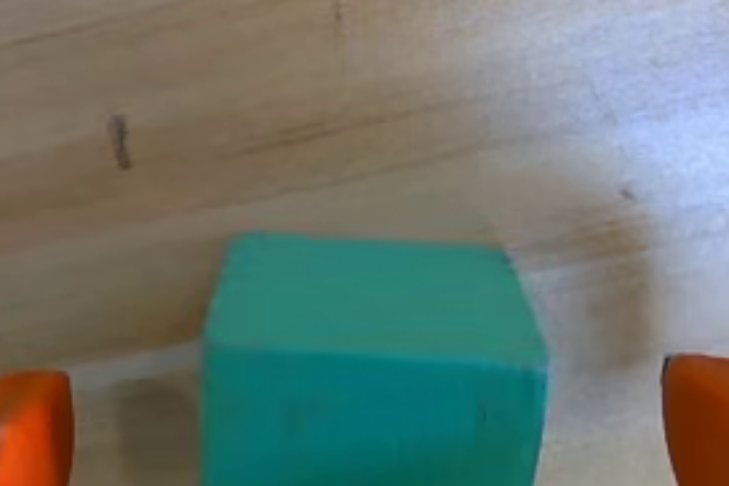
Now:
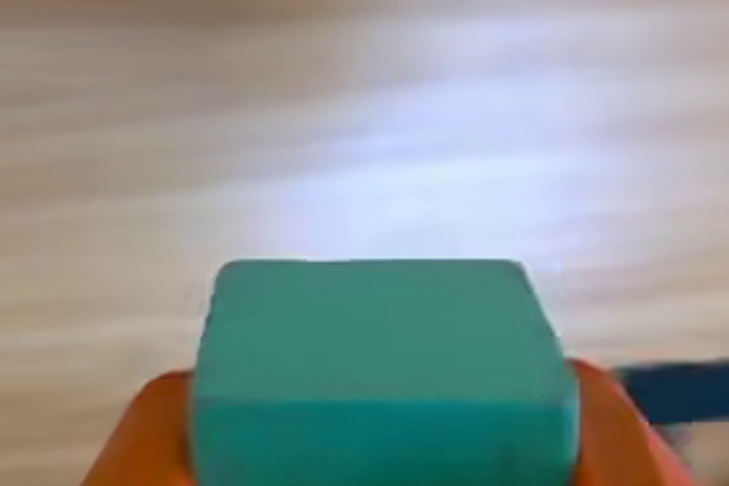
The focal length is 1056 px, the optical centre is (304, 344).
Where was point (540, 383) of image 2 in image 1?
moved
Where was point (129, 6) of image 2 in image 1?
out of view
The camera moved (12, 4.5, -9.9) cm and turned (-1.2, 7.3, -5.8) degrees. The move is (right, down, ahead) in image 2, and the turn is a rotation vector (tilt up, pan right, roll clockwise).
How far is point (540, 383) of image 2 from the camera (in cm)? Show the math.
Same point in image 1: it moved, so can't triangulate
Estimated depth ~ 11.4 cm
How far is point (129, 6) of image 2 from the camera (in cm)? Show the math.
Same point in image 1: out of view, so can't triangulate
Estimated depth ~ 24.9 cm
